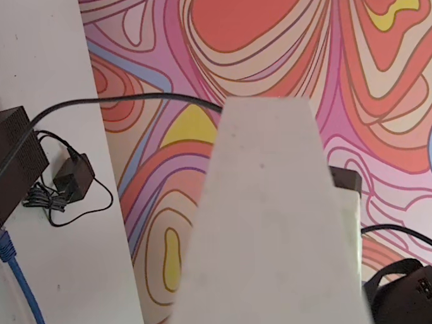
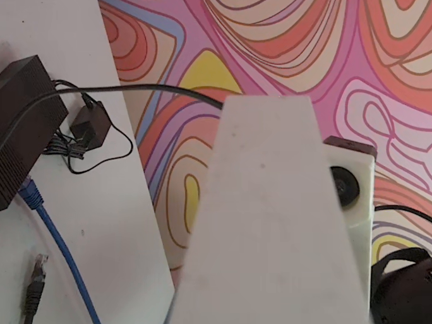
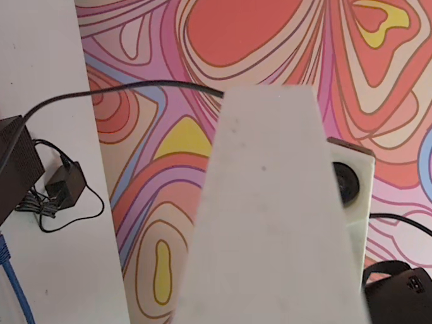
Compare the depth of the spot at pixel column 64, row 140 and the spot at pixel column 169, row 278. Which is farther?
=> the spot at pixel column 169, row 278
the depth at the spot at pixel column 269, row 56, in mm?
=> approximately 753 millimeters
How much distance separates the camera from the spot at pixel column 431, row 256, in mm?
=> approximately 703 millimeters
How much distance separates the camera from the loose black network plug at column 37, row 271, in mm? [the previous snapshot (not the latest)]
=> approximately 411 millimeters
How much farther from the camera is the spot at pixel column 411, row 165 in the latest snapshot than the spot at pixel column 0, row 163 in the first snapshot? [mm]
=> 307 millimeters
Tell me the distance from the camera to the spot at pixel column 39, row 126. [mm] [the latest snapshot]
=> approximately 560 millimeters
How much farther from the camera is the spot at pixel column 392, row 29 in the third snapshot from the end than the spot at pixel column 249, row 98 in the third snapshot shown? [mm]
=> 601 millimeters
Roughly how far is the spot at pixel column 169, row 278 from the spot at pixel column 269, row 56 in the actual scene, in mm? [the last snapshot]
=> approximately 397 millimeters
